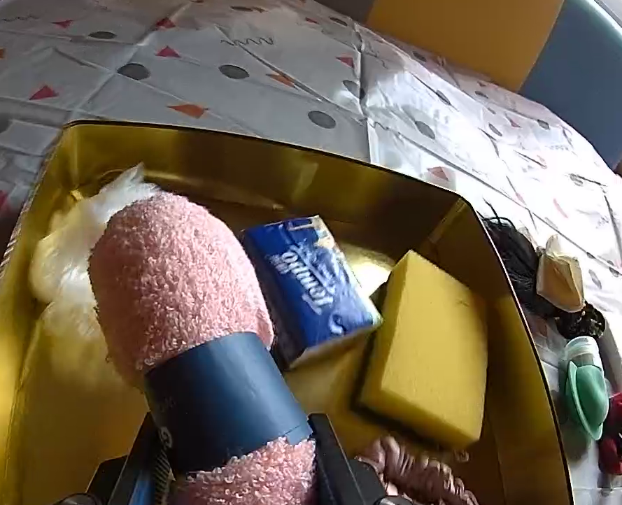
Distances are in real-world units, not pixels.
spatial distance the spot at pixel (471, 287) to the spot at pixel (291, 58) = 328 mm
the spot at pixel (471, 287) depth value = 286 mm
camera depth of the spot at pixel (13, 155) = 237 mm
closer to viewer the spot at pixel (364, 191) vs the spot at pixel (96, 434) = The spot at pixel (96, 434)
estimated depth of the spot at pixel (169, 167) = 251 mm
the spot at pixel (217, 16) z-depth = 463 mm
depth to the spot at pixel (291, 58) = 461 mm
